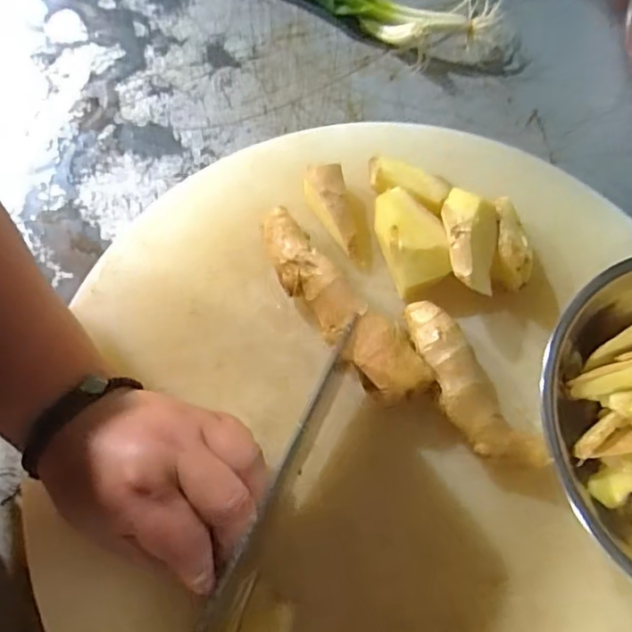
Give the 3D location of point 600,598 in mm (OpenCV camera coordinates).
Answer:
(151, 150, 300)

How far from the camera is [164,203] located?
1.231 feet

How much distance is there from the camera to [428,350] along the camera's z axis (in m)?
0.32

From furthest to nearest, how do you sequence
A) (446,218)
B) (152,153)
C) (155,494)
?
(152,153), (446,218), (155,494)

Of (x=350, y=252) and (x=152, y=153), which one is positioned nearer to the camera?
(x=350, y=252)

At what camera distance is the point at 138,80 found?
1.516ft

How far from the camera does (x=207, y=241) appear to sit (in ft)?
1.19

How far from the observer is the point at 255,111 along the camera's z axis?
0.46 meters

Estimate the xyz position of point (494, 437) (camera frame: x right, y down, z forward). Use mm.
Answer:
(97, 66, 308)

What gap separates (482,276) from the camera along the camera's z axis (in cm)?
32.5

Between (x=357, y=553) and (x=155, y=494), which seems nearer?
(x=155, y=494)

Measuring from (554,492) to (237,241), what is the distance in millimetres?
240

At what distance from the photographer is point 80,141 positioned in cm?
43.8

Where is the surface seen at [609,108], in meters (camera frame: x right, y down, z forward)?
(0.242, -0.171, 0.465)

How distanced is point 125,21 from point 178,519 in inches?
16.80

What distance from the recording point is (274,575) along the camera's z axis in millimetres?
290

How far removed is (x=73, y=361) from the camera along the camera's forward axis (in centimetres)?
27.7

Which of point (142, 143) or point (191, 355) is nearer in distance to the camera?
point (191, 355)

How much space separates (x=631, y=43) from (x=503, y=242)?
0.883 ft

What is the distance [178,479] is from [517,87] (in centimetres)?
41.2

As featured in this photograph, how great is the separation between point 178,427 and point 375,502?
0.388 feet

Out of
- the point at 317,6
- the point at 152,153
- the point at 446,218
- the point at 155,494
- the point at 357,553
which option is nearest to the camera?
the point at 155,494

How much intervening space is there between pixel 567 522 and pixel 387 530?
9.9 cm
